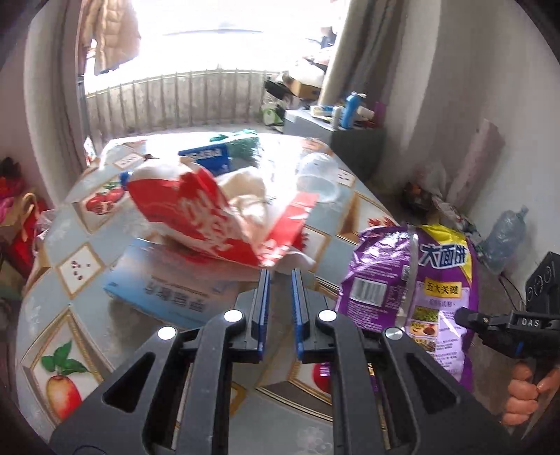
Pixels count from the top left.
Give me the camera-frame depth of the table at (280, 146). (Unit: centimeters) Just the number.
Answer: 47.7
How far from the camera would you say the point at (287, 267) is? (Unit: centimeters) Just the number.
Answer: 21.6
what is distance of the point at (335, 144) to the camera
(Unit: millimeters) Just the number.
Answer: 959
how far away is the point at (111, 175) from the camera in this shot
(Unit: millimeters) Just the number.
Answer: 325
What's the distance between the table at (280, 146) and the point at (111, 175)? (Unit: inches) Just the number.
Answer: 14.9
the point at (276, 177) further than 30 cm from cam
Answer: Yes.
